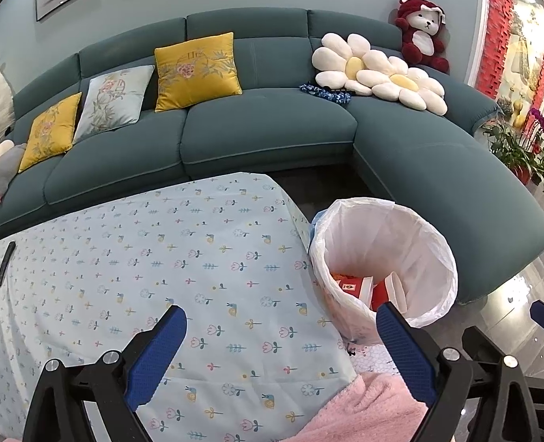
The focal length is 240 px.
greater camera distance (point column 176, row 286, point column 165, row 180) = Point column 165, row 180
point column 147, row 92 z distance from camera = 103.4 cm
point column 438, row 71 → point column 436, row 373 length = 194.9 cm
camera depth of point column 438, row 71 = 117.5 cm
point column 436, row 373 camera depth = 5.7 cm
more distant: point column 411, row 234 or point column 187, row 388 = Point column 411, row 234
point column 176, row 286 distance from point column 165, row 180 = 64.1 cm
